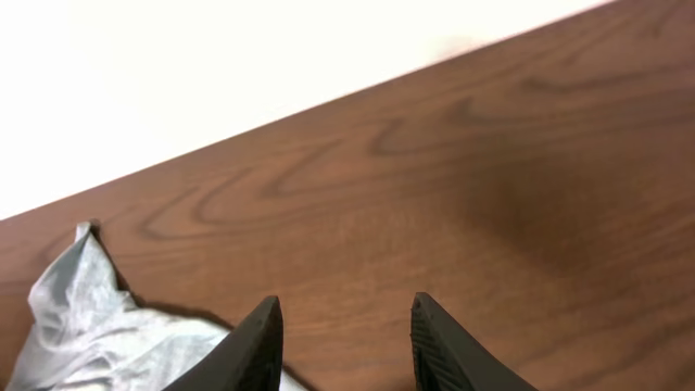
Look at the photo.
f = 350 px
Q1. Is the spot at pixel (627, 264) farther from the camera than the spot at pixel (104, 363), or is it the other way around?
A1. The spot at pixel (104, 363) is deeper.

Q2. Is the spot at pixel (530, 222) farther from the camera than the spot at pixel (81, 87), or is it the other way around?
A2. The spot at pixel (81, 87) is deeper.

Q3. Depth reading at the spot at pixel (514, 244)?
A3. The depth is 29.1 cm.

